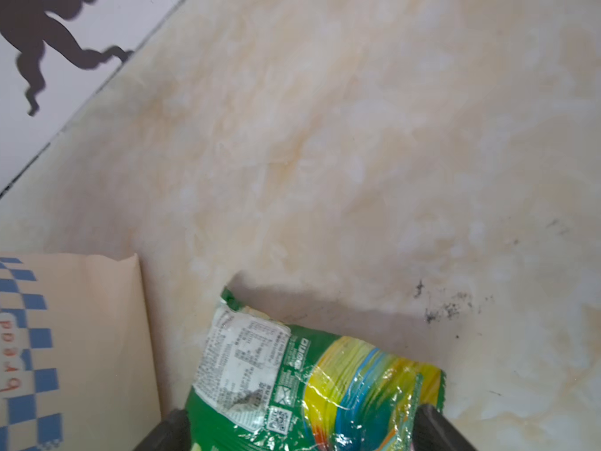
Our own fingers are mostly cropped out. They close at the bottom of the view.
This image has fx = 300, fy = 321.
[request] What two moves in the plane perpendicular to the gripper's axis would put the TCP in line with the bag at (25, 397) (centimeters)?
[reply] left 14.7 centimeters, then down 4.5 centimeters
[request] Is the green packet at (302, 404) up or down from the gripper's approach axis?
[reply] down
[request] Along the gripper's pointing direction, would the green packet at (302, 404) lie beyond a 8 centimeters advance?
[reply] no
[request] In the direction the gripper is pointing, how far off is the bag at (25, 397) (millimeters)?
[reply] 45 millimeters
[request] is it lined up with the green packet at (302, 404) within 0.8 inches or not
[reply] no
